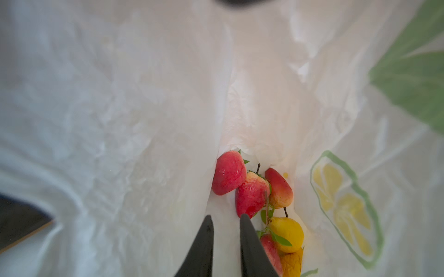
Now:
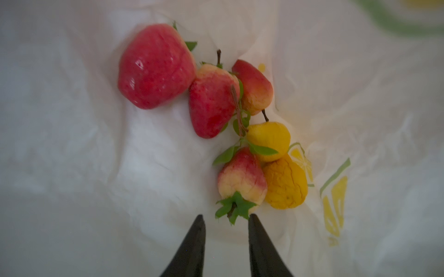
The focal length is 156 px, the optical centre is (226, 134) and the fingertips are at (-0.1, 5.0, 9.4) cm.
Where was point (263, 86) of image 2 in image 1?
[286, 191]
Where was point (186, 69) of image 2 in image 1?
[242, 176]
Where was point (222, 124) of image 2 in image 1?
[255, 212]
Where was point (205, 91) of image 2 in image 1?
[249, 189]
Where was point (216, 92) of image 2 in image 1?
[256, 192]
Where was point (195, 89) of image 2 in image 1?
[244, 186]
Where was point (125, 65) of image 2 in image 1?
[217, 172]
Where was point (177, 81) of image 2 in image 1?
[237, 182]
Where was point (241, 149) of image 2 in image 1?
[265, 235]
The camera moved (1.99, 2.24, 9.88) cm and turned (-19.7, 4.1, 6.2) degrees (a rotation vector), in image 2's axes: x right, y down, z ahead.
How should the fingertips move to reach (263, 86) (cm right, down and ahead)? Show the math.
In image 1: (286, 191)
Lens distortion: small, but non-square pixels can throw off triangulation
Estimated depth: about 18.0 cm
Right of the camera: about 4.3 cm
Down from the camera: about -5.2 cm
Offset = (right, down, depth) - fingertips = (4.3, -5.2, 18.0) - (-0.1, 5.0, 9.4) = (4.4, -10.2, 8.6) cm
Would the fingertips close on that exact spot? no
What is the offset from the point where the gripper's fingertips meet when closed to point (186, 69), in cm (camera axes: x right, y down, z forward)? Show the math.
In image 1: (242, 176)
Lens distortion: small, but non-square pixels can throw off triangulation
Estimated depth: about 12.4 cm
Right of the camera: about -3.2 cm
Down from the camera: about -4.9 cm
Offset = (right, down, depth) - fingertips = (-3.2, -4.9, 12.4) - (-0.1, 5.0, 9.4) = (-3.1, -9.9, 3.0) cm
Would the fingertips close on that exact spot? no
